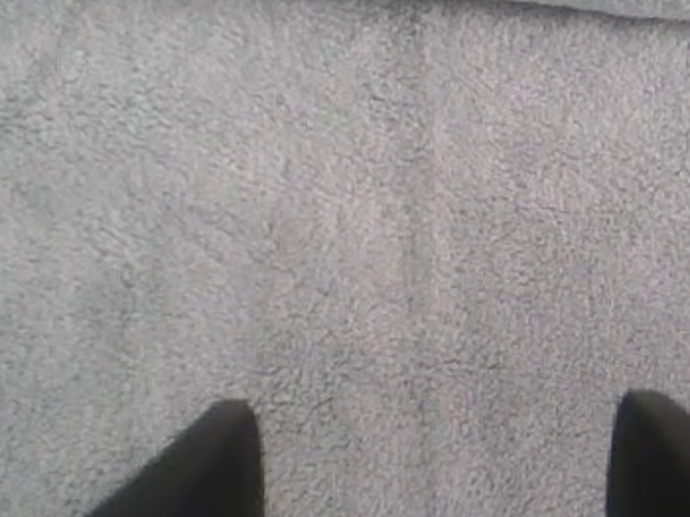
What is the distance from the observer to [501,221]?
0.233 meters

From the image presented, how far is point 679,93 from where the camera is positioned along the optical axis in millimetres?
251

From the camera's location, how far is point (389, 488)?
0.212 meters

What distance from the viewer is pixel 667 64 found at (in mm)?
253

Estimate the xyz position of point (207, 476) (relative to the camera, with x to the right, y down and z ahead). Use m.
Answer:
(-0.013, 0.021, 0.095)

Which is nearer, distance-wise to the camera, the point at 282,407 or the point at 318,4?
the point at 282,407

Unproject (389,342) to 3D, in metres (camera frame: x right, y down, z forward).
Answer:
(0.010, 0.019, 0.221)

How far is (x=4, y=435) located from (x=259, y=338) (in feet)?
0.176

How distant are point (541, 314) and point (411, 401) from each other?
0.038 meters

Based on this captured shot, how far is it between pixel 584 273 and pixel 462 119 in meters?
0.049

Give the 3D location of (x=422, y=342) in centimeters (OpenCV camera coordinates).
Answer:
(1.8, 1.9, 22.2)

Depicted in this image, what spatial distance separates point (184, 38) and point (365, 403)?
0.315 feet

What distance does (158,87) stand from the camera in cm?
23.0

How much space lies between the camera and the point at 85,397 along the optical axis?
0.685 ft

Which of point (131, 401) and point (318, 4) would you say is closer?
point (131, 401)

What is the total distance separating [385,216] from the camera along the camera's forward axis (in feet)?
0.752

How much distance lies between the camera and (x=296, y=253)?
22.4cm

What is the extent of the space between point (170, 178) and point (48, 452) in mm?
64

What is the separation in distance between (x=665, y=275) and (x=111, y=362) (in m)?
0.132

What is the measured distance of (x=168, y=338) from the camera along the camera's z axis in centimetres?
21.4
